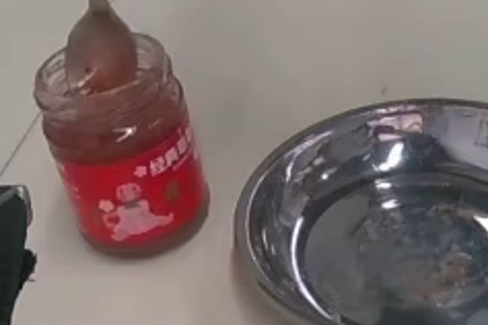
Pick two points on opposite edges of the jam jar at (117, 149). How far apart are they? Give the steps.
Actual size ≈ 5.3 cm
Opposite edges: (59, 165), (192, 130)
Size in pixels = √((192 − 59)² + (165 − 130)²) = 138 px
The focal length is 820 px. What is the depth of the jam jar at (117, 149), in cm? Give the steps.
Distance from the camera = focal length × actual size ÷ size in pixels = 820 × 5.3 ÷ 138 = 31.5 cm
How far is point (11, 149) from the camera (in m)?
0.423
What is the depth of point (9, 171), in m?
0.406
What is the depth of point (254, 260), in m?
0.294
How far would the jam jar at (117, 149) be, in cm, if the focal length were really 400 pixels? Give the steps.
Distance from the camera = focal length × actual size ÷ size in pixels = 400 × 5.3 ÷ 138 = 15.4 cm
